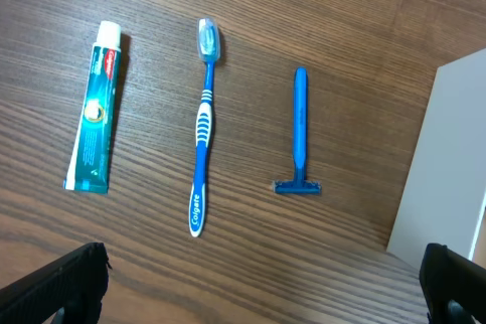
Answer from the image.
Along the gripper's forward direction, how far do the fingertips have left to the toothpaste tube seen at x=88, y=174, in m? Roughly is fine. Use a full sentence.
Counting only the direction the gripper points, the toothpaste tube seen at x=88, y=174 is ahead of the jaw tips by 0.16 m.

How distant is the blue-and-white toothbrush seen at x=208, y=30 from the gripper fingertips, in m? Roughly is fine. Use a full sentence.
The blue-and-white toothbrush seen at x=208, y=30 lies roughly 0.23 m from the fingertips.

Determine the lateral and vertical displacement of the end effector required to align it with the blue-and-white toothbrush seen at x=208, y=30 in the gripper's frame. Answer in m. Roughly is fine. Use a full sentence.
To line the gripper up with the blue-and-white toothbrush seen at x=208, y=30 in its own frame, it should move 0.05 m to the left and 0.04 m up.

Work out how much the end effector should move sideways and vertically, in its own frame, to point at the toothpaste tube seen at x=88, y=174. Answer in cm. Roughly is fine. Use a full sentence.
The in-plane displacement from the gripper axis to the toothpaste tube seen at x=88, y=174 amounts to 15 cm to the left and 7 cm down.

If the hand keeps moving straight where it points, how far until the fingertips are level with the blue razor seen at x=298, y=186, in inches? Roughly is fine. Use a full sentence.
Only counting the approach direction, the blue razor seen at x=298, y=186 is forward of the fingertip plane by 7 in.

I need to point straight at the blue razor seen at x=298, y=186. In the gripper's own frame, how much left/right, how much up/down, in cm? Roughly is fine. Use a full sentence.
The alignment correction needed for the blue razor seen at x=298, y=186 in the gripper's frame is 3 cm to the right and 9 cm down.

